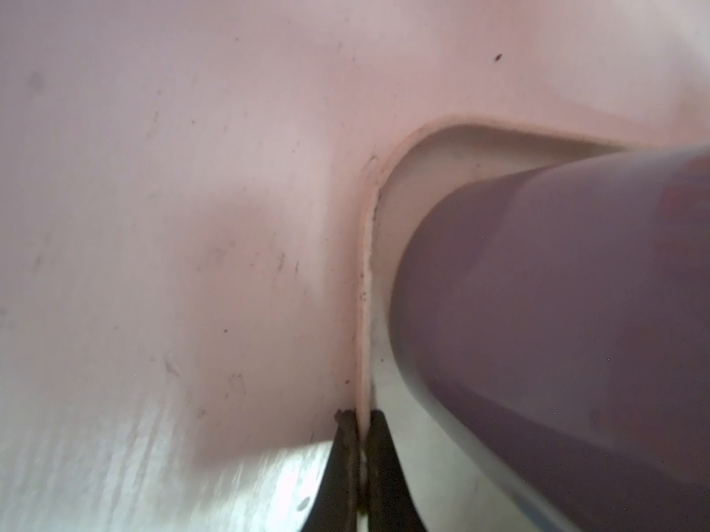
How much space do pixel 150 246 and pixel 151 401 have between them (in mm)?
38

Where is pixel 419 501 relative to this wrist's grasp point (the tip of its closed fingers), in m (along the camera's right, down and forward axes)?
(0.023, 0.033, 0.017)

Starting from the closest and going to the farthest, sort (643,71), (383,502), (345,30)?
1. (383,502)
2. (345,30)
3. (643,71)

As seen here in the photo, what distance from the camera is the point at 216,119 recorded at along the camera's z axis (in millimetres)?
76

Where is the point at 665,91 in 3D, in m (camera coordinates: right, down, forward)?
(0.142, -0.075, 0.132)

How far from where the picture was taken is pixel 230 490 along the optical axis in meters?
0.090

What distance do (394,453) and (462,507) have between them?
0.072 meters

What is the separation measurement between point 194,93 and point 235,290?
4.7cm

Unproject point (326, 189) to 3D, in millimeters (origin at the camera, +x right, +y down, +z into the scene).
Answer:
(-8, -21, 87)

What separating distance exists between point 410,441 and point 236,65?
0.400 feet

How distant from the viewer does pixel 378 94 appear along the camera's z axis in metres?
0.088

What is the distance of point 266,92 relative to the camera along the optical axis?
0.257 feet

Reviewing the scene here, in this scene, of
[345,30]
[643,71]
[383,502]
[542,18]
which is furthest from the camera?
[643,71]

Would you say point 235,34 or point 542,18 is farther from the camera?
point 542,18

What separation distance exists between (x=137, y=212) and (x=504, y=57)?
122mm

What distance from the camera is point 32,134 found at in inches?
2.55

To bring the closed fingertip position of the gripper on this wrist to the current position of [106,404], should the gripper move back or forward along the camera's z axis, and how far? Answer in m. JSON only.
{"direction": "back", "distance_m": 0.019}

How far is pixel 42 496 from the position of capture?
2.93 inches

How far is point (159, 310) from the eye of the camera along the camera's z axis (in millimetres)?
77

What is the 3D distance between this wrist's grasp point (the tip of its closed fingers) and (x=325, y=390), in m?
0.016

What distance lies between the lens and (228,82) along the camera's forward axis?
0.247ft

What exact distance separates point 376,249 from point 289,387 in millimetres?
48

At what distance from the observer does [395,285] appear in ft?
0.316

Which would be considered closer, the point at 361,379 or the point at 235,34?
the point at 235,34

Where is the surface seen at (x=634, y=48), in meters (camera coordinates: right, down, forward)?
(0.119, -0.086, 0.123)

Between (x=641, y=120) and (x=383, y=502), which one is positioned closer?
(x=383, y=502)

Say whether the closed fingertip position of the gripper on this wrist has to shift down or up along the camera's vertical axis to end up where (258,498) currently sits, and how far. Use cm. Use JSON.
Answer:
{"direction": "down", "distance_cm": 1.7}
